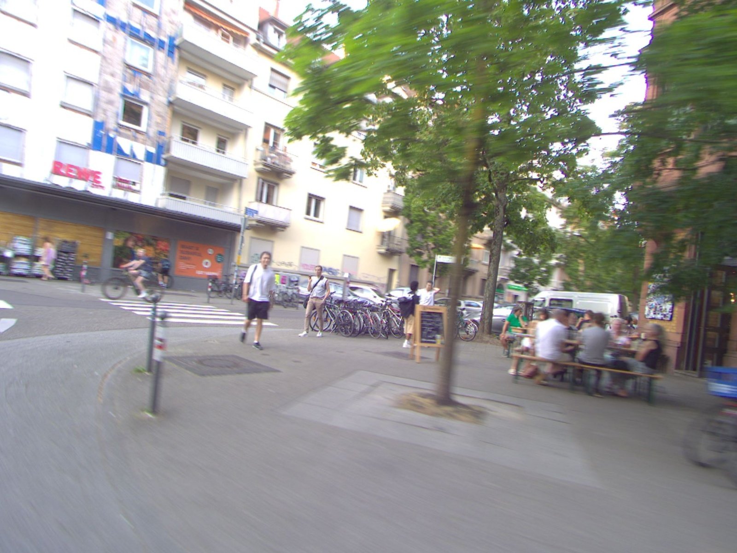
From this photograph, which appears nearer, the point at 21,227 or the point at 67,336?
the point at 67,336

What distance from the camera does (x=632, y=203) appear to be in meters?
7.31

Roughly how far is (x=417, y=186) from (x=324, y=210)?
85.0 feet

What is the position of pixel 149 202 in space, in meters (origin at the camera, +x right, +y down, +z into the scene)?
(-10.89, -3.53, 22.00)

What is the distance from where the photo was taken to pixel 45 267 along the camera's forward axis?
56.4 feet

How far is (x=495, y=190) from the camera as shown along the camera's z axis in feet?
17.8

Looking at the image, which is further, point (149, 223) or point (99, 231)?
point (149, 223)

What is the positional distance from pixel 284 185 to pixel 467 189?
2415cm

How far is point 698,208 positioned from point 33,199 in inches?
869

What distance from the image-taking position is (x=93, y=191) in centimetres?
2009

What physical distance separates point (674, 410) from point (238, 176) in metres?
22.2

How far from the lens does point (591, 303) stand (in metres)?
22.1

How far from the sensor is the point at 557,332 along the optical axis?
25.3ft

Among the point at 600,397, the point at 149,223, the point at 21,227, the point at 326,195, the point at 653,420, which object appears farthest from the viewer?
the point at 326,195

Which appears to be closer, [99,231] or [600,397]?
[600,397]

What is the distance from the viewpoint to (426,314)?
923 cm

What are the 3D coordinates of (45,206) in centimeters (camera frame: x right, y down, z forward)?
(-1377, -286, 1862)

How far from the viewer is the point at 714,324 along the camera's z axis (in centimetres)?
1105

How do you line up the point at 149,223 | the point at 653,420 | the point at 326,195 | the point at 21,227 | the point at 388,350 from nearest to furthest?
the point at 653,420 → the point at 388,350 → the point at 21,227 → the point at 149,223 → the point at 326,195

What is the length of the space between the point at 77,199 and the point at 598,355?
1937cm

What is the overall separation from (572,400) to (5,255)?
20.0 metres

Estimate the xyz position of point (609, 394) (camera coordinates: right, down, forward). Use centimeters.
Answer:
(409, 194, 796)

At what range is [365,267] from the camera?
1357 inches
